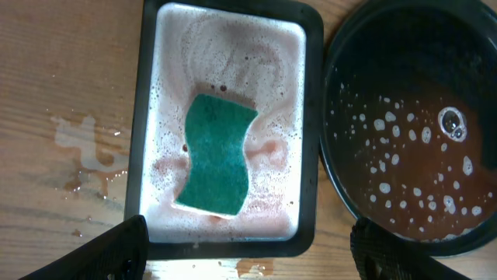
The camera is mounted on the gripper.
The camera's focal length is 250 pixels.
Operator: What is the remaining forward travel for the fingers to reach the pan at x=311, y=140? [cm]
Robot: 19.8 cm forward.
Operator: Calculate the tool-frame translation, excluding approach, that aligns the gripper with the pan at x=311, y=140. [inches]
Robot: To center the pan at x=311, y=140 on the tool axis, the gripper moves 2.8 in right and 2.3 in down.
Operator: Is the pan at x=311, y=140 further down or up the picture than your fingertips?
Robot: In the picture, the pan at x=311, y=140 appears further up.
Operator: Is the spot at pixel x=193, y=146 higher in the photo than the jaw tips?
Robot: Yes.
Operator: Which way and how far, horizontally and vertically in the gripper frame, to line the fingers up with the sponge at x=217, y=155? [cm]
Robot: The gripper should go 3.4 cm left and 5.9 cm down.
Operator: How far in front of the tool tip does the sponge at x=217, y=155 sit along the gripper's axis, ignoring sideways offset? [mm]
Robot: Close to 160 mm.
